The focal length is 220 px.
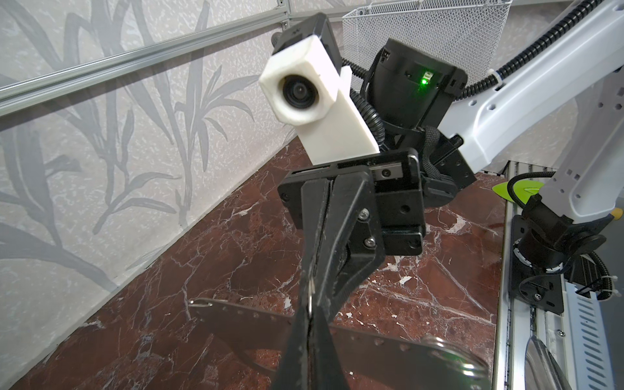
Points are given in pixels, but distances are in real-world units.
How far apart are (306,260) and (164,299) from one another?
529 millimetres

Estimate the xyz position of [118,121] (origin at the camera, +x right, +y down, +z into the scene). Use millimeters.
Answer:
(-416, -148, 473)

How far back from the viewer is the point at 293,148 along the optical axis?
33.66 inches

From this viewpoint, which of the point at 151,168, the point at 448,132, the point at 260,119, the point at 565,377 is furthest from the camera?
the point at 260,119

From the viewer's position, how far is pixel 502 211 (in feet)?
1.72

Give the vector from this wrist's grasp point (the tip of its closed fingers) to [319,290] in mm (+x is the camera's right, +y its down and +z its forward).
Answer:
(5, -8, 10)

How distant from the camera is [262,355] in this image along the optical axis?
0.39m

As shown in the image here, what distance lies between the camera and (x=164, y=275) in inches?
20.98

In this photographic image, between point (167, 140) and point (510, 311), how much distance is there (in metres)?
0.81

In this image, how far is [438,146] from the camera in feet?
0.73

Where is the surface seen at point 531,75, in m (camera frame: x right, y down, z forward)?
(0.198, -0.100, 0.196)

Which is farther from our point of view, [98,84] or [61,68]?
[98,84]

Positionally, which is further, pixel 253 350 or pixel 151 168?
pixel 151 168

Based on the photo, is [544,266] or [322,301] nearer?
[322,301]

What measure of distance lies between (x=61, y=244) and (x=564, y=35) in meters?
0.81

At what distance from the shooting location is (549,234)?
0.35 meters

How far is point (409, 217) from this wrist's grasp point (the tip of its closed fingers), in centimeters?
9.5

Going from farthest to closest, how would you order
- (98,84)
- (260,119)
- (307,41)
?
(260,119) → (98,84) → (307,41)

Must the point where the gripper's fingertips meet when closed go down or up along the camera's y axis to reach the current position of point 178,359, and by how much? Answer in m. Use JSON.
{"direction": "down", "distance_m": 0.234}

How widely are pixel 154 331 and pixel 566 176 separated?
74.6cm

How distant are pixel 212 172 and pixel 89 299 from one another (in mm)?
401

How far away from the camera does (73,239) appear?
1.512 ft

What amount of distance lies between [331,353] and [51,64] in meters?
0.61

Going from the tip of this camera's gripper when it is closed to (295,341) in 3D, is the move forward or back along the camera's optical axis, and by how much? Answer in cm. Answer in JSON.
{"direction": "back", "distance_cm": 2.2}

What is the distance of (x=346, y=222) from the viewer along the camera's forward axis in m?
0.12

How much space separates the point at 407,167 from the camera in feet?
0.47

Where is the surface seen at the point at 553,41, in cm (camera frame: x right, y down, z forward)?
(21.4, -12.6, 19.3)
